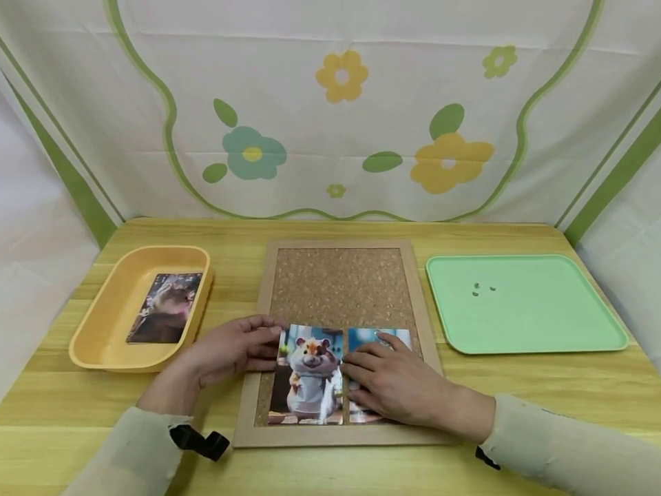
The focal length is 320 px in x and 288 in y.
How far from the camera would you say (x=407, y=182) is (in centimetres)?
65.8

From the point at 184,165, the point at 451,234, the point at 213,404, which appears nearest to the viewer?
the point at 213,404

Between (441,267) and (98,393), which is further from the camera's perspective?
(441,267)

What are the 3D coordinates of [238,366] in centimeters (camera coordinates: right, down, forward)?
(-13.0, 18.4, 45.1)

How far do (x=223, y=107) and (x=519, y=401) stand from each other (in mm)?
637

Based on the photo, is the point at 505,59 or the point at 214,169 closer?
the point at 505,59

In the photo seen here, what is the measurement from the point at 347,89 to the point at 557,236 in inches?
22.91

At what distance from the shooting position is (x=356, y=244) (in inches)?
26.45

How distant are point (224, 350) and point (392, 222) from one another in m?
0.49

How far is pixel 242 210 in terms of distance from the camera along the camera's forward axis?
720 mm

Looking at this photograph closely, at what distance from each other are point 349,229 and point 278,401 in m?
0.40

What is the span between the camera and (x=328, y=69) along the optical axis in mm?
486

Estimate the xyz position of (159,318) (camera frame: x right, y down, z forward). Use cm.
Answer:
(-29.6, 13.6, 55.8)

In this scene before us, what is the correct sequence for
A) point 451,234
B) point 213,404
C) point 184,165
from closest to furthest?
point 213,404, point 184,165, point 451,234

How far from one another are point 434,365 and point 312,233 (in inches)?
14.63

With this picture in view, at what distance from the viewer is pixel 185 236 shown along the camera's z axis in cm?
70.7

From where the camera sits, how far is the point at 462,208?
0.71 meters

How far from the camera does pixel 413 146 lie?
0.59m

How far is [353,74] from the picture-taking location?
0.49 meters

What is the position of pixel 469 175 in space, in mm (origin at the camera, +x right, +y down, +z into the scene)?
(280, -161, 640)

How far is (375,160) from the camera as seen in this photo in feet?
2.03

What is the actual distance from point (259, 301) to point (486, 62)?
0.56 meters
